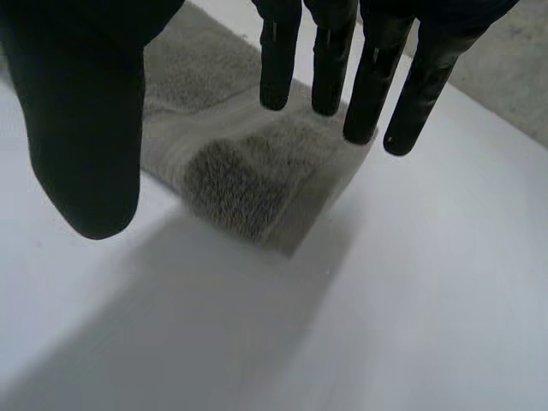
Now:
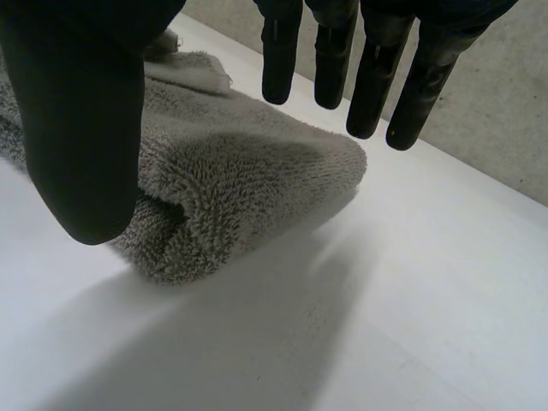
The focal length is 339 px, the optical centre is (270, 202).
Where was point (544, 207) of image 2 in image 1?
[479, 106]
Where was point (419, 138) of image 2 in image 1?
hidden
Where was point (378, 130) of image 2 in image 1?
hidden
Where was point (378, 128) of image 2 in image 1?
hidden
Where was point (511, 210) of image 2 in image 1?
[441, 107]
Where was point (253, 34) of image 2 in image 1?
out of view
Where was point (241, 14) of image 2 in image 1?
out of view
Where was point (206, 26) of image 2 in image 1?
out of view
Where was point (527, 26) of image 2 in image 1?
out of view
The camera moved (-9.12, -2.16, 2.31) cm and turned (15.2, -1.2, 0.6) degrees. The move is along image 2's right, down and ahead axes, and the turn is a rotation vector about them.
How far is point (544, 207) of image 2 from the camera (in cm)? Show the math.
Match in image 1: (479, 106)
Lens distortion: small
Corrected for the turn = (479, 106) rotated by (-15.2, 1.2, -0.6) degrees = (480, 196)
Parallax in x = 480 - 544 = -64 px
Pixels from centre = 480 - 270 = 210 px
Depth = (focal length * move right - pixels from centre * move ahead) / parallax = (339 * (-9.12) - 210 * 2.31) / (-64) = (-3091.68 - 485.1) / (-64) = -3576.78 / (-64) = 55.9 cm
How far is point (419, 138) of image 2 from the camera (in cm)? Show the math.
Match in image 1: hidden, so can't triangulate
Depth ~ 62.8 cm
